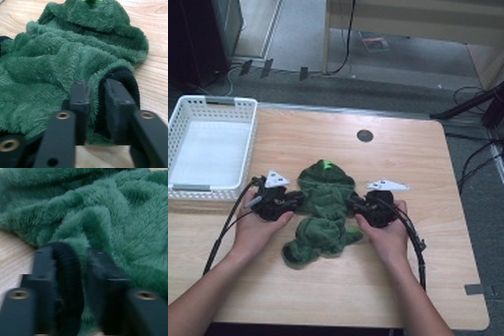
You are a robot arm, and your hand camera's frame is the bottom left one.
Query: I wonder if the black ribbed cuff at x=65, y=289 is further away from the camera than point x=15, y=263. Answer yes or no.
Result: no
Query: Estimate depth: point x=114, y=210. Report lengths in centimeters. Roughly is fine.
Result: 13 centimeters
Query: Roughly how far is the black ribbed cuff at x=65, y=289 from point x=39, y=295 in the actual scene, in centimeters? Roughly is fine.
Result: 2 centimeters
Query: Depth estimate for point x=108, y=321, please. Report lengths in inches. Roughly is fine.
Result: 3 inches
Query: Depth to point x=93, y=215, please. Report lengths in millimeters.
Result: 121 millimeters
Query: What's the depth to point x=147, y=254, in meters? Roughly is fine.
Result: 0.12 meters
